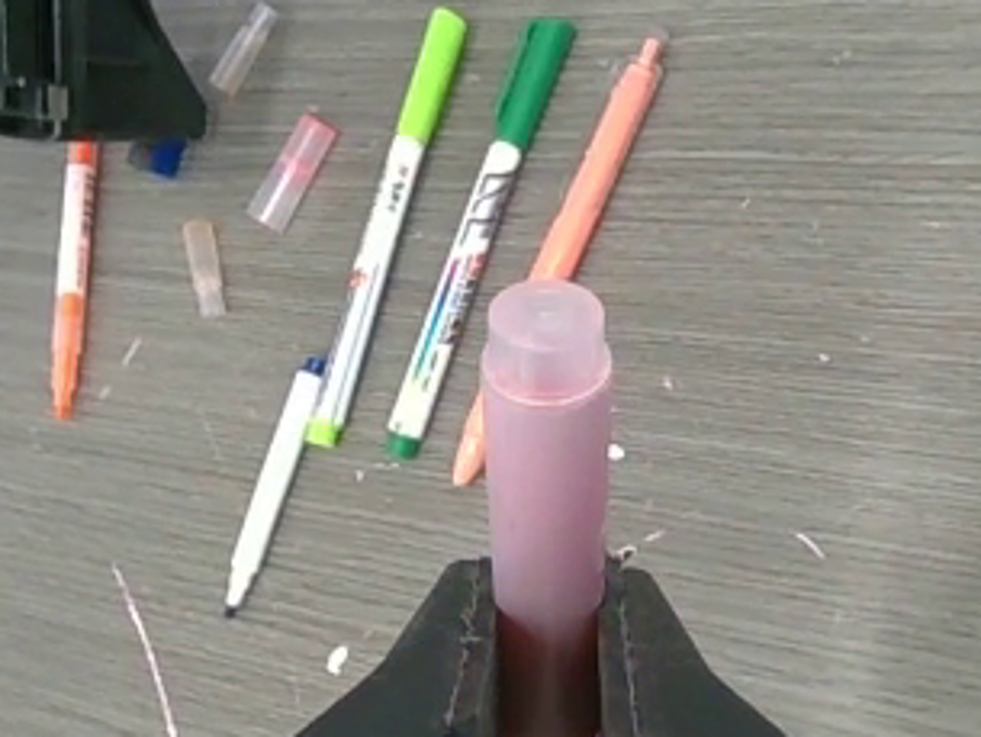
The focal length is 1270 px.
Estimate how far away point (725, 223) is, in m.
0.36
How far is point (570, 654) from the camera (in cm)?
12.7
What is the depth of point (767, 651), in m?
0.34
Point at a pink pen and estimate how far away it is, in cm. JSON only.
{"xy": [548, 368], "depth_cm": 10.5}
